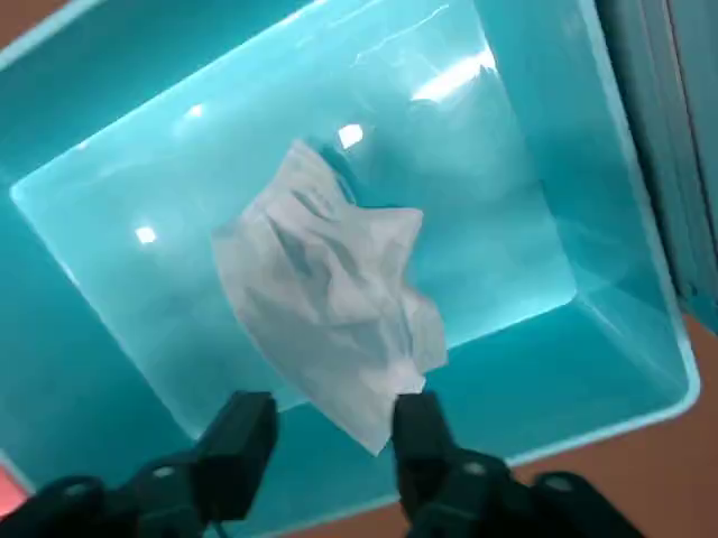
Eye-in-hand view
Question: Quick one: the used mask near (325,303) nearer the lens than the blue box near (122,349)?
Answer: Yes

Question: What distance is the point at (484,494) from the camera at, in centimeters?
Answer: 9.0 centimeters

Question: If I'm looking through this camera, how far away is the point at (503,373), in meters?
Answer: 0.246 meters

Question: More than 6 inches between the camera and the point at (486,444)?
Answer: Yes

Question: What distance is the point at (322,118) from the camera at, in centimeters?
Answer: 24.5 centimeters

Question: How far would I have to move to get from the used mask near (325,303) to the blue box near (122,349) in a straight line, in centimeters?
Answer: 18.1 centimeters

